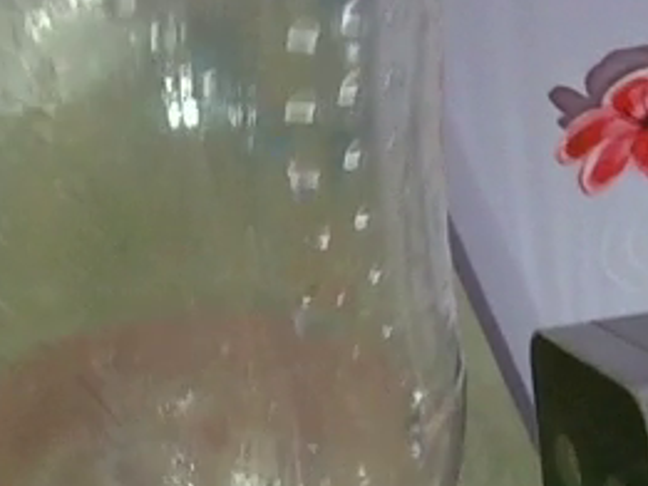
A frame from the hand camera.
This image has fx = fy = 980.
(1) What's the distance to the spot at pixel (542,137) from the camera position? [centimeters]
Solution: 65.6 cm
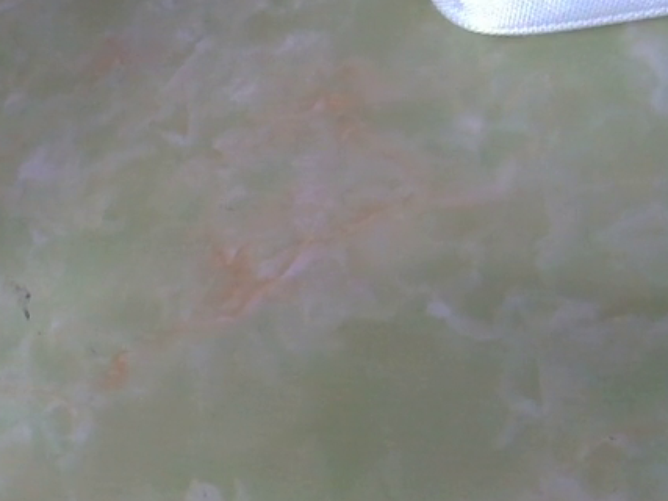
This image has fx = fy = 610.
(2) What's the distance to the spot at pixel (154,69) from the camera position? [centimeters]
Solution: 25.7 cm
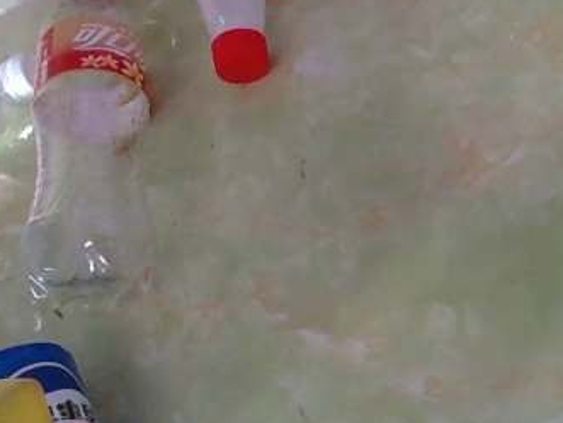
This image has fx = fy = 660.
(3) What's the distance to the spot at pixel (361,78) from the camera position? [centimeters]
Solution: 33.6 cm
